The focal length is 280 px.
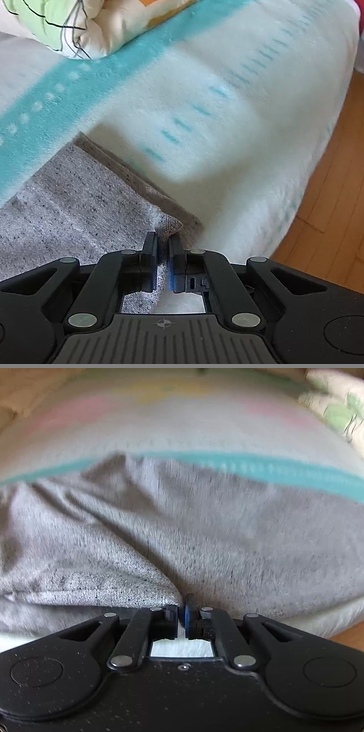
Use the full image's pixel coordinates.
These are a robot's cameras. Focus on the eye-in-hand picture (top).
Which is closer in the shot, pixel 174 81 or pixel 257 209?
pixel 257 209

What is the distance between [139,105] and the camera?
0.816 feet

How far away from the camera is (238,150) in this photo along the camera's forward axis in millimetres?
231

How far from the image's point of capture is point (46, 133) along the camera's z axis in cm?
23.7

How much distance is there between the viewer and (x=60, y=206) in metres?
0.187

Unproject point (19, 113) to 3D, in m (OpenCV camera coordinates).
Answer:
(-0.173, -0.074, 0.256)

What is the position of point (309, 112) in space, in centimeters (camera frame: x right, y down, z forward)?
(13.1, -7.1, 25.8)

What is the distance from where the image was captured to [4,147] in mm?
235

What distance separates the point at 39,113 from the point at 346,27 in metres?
0.450

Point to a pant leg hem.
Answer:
[166, 225]

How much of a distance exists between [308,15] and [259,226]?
0.332 meters

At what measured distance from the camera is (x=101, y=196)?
0.624 ft

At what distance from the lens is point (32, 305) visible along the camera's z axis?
0.059m

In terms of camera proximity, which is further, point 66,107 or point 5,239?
point 66,107

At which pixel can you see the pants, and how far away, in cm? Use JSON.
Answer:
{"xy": [62, 210], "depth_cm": 18.5}

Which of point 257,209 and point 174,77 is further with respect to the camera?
point 174,77

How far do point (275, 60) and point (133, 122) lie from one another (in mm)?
175

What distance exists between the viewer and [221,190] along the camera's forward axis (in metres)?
0.216

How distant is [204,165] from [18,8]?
0.280 m
